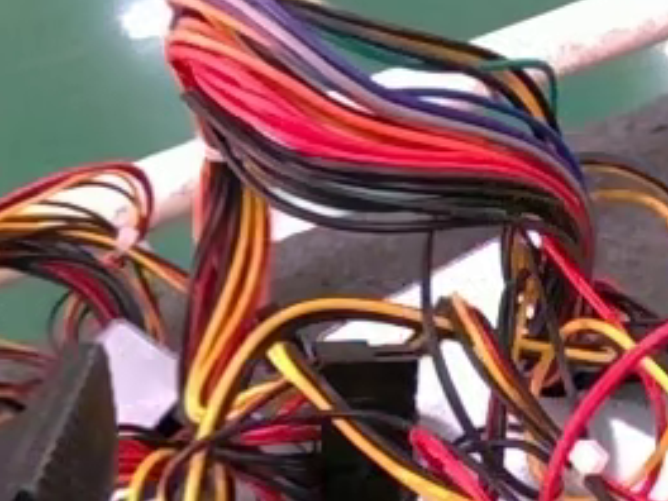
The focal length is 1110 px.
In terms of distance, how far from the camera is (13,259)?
0.299 meters

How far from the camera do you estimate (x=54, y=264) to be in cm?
30.2

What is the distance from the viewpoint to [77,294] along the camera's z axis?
1.001ft

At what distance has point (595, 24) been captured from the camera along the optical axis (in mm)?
466
